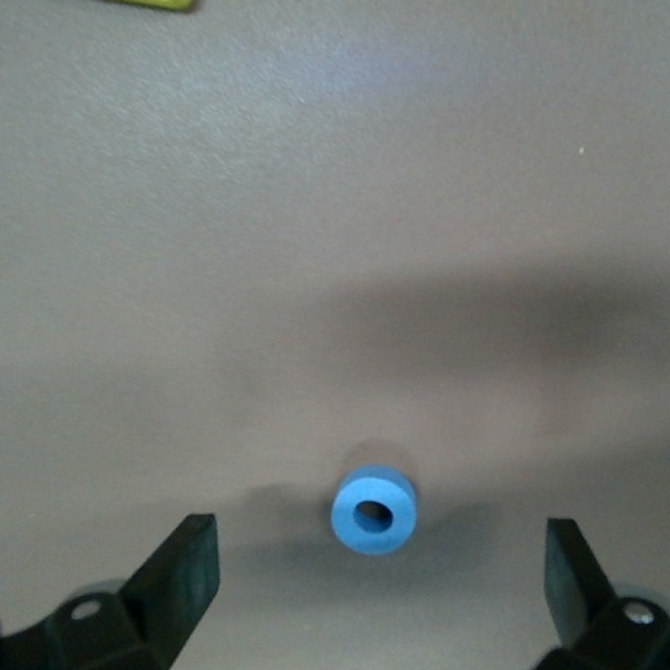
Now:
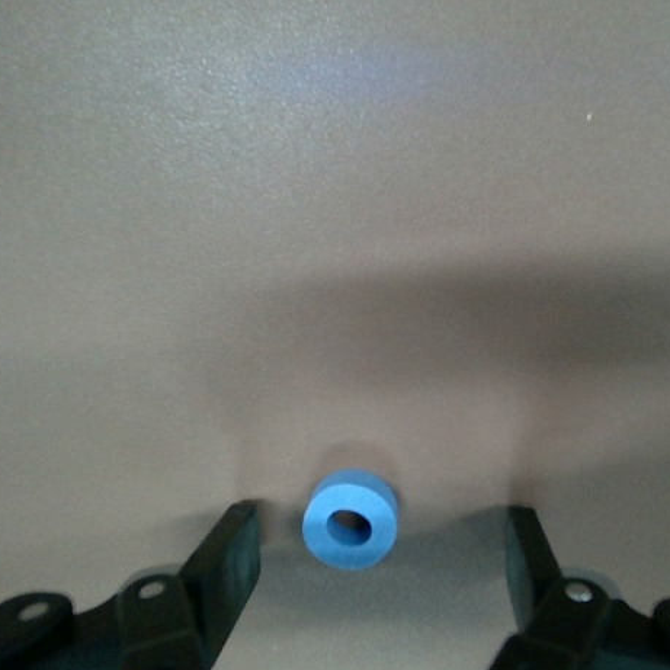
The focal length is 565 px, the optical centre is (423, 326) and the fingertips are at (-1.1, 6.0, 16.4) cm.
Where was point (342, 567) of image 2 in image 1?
[367, 553]
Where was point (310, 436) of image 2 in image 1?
[336, 434]
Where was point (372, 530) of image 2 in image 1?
[393, 518]
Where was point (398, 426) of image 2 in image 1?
[415, 425]
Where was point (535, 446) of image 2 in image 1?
[540, 442]
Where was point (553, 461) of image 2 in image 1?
[555, 455]
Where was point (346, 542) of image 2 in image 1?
[370, 530]
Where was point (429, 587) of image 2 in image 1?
[446, 570]
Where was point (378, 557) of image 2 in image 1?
[400, 543]
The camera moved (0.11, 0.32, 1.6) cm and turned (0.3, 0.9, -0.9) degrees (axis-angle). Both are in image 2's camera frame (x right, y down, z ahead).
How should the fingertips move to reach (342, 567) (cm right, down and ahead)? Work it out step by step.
In image 1: (367, 553)
Lens distortion: small
Corrected for the turn = (367, 553) rotated by (-0.3, -0.9, 0.9) degrees = (354, 556)
Shift in x = 354 - 342 = 12 px
Pixels from centre = 354 - 423 = -69 px
Depth = (focal length * move right - pixels from centre * move ahead) / shift = (565 * 0.11 - (-69) * 1.6) / 12 = (62.15 - (-110.4)) / 12 = 172.55 / 12 = 14.4 cm
Right of the camera = (x - centre x) * depth / focal length = (342 - 423) * 14.4 / 565 = -2.1 cm
Down from the camera = (y - centre y) * depth / focal length = (567 - 326) * 14.4 / 565 = 6.1 cm
From the fingertips = (right, down, depth) - fingertips = (-2.1, 6.1, 14.4) - (-1.1, 6.0, 16.4) = (-1.0, 0.1, -2.0) cm
If I closed now, would that point be between the fingertips? yes
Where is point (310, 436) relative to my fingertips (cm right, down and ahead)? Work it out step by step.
In image 1: (336, 434)
Lens distortion: small
Corrected for the turn = (336, 434) rotated by (-0.3, -0.9, 0.9) degrees = (325, 436)
Shift in x = 325 - 310 = 15 px
Pixels from centre = 325 - 423 = -98 px
Depth = (focal length * move right - pixels from centre * move ahead) / shift = (565 * 0.11 - (-98) * 1.6) / 15 = (62.15 - (-156.8)) / 15 = 218.95 / 15 = 14.6 cm
Right of the camera = (x - centre x) * depth / focal length = (310 - 423) * 14.6 / 565 = -2.9 cm
Down from the camera = (y - centre y) * depth / focal length = (436 - 326) * 14.6 / 565 = 2.8 cm
From the fingertips = (right, down, depth) - fingertips = (-2.9, 2.8, 14.6) - (-1.1, 6.0, 16.4) = (-1.8, -3.2, -1.8) cm
If I closed now, would that point be between the fingertips? no
